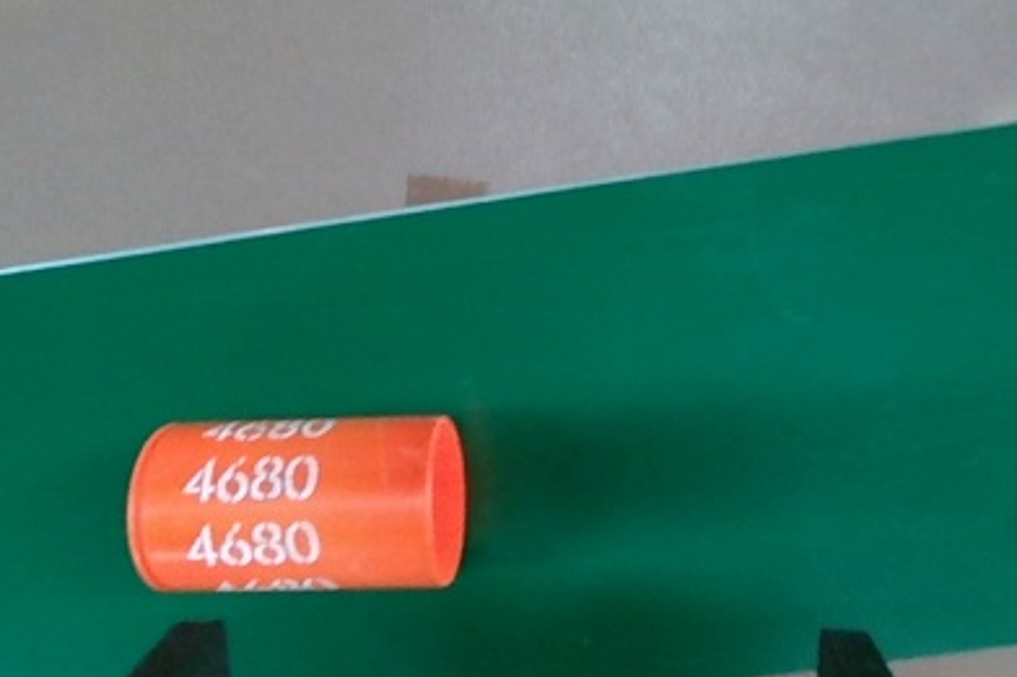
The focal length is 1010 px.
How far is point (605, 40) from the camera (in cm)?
35.3
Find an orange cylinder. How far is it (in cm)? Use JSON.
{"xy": [242, 504], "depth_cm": 25.8}
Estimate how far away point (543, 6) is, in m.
0.353
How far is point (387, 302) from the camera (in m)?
0.291
